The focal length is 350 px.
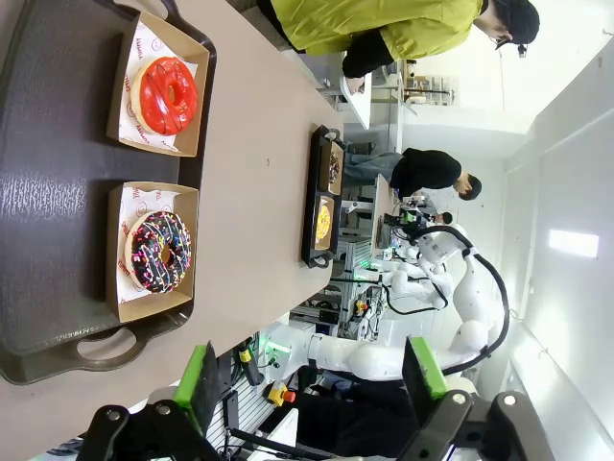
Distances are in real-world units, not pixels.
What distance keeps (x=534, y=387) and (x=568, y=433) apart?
904mm

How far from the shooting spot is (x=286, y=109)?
0.72 metres

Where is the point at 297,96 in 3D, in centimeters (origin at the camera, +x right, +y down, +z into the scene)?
(-2.0, -32.5, 77.2)

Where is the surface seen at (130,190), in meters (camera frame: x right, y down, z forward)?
(-0.190, -0.048, 0.341)

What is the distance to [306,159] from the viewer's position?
0.87 m

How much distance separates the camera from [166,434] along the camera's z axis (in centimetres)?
8.3

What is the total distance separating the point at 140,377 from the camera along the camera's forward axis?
0.39 meters

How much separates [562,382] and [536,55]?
3.96 m

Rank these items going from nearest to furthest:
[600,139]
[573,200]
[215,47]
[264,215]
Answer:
[215,47]
[264,215]
[600,139]
[573,200]

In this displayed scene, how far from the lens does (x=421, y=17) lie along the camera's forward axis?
0.69m

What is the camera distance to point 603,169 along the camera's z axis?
202.3 centimetres

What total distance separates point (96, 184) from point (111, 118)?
0.228 ft

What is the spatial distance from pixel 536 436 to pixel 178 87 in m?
0.41

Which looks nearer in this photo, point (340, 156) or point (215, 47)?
point (215, 47)

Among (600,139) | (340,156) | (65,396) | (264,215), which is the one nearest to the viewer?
(65,396)

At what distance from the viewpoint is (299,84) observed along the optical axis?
77.9cm

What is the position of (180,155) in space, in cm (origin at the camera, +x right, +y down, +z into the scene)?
(-15.1, -9.6, 39.2)

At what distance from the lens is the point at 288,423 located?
121.1 cm

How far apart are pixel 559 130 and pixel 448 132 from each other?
155.3cm

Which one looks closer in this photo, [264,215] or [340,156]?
[264,215]

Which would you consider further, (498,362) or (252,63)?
(498,362)

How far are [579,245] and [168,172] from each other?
10.741 feet

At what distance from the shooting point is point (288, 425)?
1.21m
